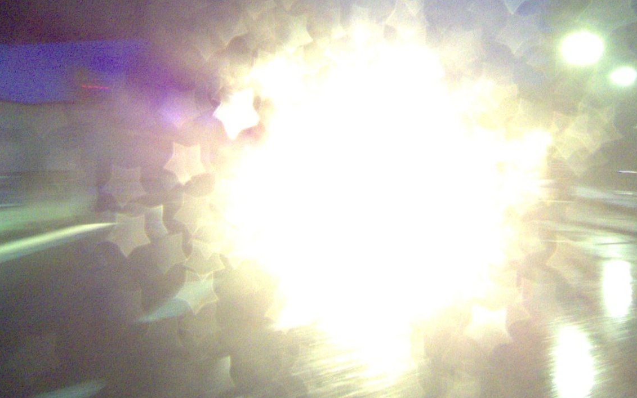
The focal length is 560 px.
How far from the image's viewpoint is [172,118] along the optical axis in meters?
31.9

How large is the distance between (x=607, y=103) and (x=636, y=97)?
2068mm

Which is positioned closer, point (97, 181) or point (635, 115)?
point (97, 181)

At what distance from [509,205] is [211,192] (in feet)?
30.1

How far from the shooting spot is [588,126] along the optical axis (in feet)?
190

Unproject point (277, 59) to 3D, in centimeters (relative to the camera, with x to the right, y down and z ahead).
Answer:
(-354, -1147, 4680)

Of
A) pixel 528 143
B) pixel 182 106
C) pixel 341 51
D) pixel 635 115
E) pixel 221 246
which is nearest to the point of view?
pixel 221 246

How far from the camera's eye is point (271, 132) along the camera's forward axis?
61355mm

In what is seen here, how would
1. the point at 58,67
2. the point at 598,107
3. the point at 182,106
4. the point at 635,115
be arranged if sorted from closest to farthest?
the point at 58,67 < the point at 182,106 < the point at 635,115 < the point at 598,107

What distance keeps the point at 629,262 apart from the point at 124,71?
23032mm

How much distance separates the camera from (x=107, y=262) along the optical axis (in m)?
24.8

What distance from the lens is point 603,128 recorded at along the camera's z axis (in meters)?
48.2

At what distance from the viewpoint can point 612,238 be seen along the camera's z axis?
1065cm

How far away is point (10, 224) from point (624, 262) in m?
9.51

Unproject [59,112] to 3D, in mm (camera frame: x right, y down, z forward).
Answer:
(-11788, -3789, 24419)

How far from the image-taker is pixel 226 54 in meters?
50.4

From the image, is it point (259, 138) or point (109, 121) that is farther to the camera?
point (259, 138)

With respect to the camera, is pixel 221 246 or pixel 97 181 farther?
pixel 97 181

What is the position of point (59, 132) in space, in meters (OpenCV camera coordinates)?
(-11.77, -2.88, 24.42)

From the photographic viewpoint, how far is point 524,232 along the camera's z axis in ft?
35.6

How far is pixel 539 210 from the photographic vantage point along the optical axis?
14483 mm

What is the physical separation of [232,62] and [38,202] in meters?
49.0

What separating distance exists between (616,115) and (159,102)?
37996 mm
